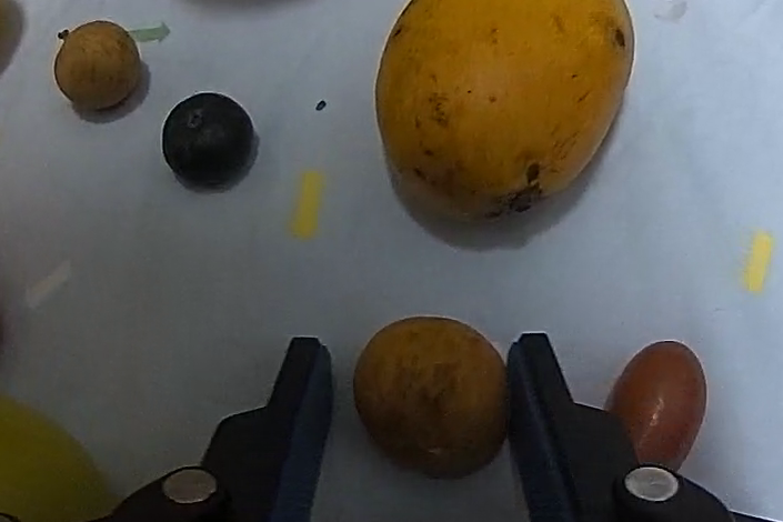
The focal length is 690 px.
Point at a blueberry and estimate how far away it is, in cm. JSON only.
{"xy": [206, 140], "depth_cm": 14.4}
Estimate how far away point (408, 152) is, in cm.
12.5
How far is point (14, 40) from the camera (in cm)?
17.6
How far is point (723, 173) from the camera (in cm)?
14.1
